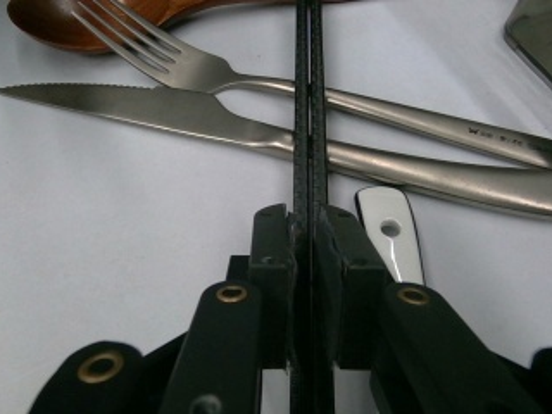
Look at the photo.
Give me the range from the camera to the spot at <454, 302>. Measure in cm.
11.6 cm
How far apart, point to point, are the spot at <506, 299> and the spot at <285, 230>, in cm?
7.9 cm
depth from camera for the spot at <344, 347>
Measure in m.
0.074 m
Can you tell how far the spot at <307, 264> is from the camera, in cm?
9.3 cm
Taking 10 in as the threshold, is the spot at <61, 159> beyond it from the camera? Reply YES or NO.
NO
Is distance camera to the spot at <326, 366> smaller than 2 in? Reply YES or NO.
NO
